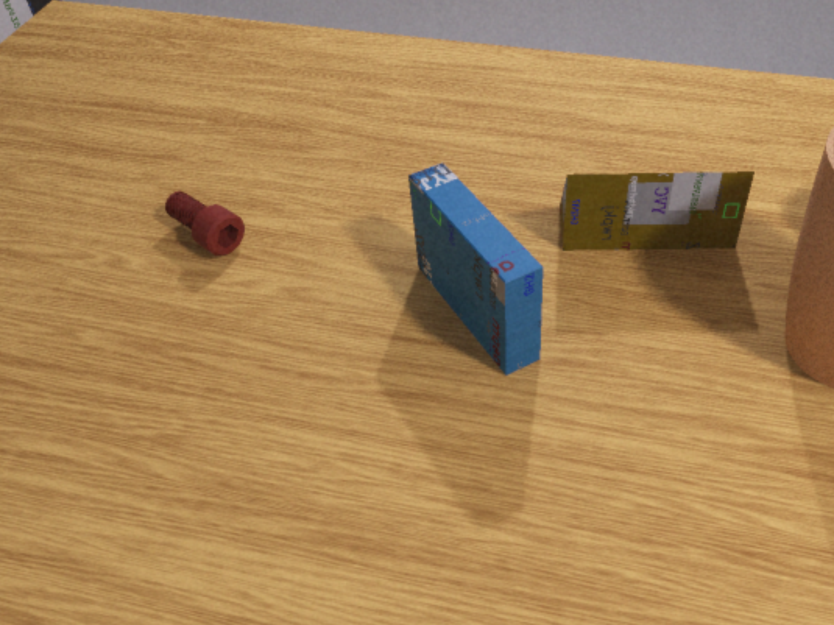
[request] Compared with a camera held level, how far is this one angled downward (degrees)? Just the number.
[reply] 45
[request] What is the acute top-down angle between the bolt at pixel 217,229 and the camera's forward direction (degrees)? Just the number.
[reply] 42
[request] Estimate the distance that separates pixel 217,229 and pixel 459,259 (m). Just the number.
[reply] 0.179
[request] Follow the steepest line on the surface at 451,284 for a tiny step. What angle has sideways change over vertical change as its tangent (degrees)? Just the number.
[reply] 0
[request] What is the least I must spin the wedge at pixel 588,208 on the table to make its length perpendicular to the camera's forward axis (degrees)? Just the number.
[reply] 4
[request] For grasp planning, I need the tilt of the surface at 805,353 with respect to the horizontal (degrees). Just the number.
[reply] 80
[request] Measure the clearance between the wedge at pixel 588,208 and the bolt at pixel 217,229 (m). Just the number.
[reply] 0.219
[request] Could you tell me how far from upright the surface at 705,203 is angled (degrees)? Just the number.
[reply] 0
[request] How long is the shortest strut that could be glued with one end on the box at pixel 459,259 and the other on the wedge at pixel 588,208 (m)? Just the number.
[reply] 0.068
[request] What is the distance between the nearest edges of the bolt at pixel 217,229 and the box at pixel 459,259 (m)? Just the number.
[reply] 0.124
